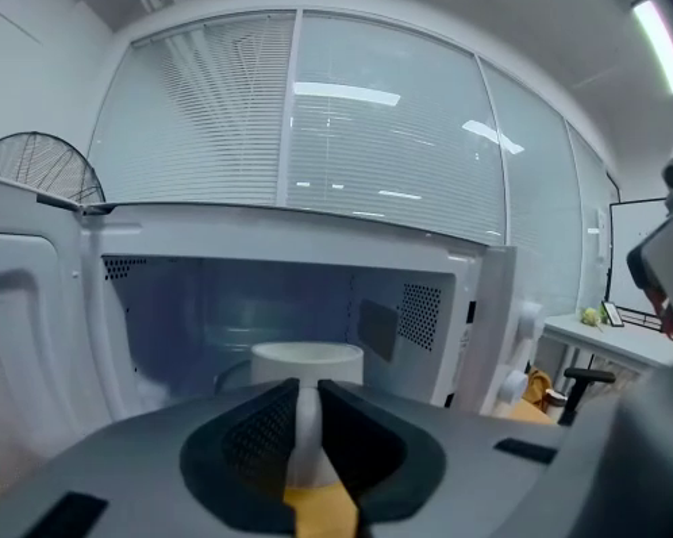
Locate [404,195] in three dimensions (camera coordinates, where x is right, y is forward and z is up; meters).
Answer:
(0.282, 0.813, 0.300)

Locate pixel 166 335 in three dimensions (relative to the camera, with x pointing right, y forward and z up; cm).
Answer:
(-21.1, 19.4, -8.3)

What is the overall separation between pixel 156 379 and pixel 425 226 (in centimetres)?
93.3

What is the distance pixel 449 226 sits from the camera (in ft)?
2.807

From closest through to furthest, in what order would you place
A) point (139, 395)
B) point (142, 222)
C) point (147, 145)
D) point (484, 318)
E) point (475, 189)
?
point (142, 222) < point (139, 395) < point (484, 318) < point (147, 145) < point (475, 189)

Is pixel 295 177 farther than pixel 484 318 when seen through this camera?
Yes

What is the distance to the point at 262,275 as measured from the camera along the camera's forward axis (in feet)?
1.249

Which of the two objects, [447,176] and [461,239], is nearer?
[461,239]

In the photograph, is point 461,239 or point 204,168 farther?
point 204,168

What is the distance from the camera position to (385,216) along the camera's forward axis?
2.626 ft

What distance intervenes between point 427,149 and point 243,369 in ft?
3.416

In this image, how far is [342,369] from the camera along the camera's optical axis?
12.2 centimetres

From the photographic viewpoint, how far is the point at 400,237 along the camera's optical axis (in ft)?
0.496

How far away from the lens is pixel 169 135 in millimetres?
618

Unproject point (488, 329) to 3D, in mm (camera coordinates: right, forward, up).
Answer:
(152, 178, -56)

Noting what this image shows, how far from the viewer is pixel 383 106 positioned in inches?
30.89

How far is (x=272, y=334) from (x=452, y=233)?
2.778 ft

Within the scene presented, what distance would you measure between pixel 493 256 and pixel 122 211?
0.303 metres

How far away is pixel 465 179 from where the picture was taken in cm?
86.7

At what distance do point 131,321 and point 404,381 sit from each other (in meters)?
0.292

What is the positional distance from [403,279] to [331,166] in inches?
25.72

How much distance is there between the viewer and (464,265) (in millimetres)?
179

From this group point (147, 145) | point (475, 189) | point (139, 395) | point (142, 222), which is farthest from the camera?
point (475, 189)
